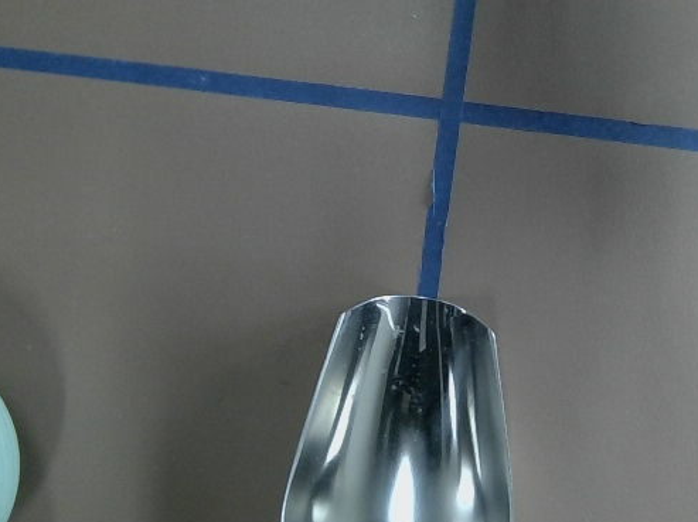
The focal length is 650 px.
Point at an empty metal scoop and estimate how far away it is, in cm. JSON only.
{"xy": [392, 466], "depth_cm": 28.5}
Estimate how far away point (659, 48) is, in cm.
30.8
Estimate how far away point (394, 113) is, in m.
0.309
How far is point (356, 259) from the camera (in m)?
0.311
